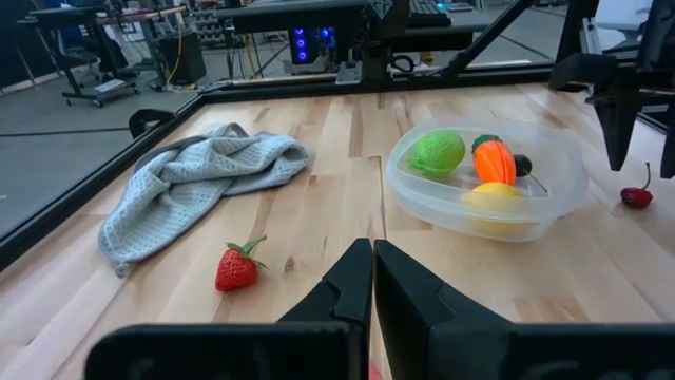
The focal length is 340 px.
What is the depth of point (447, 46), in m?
0.802
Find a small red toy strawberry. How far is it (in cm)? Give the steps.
Location: (237, 267)
Edges: (237, 245), (245, 286)
Size in the image = √((245 - 237)² + (286 - 245)²) = 42 px
True size ≈ 3.3 cm
Distance = focal length · true size / size in the image = 340 · 3.3 / 42 = 26.7 cm
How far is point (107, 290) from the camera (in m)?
0.287
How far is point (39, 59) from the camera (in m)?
3.692
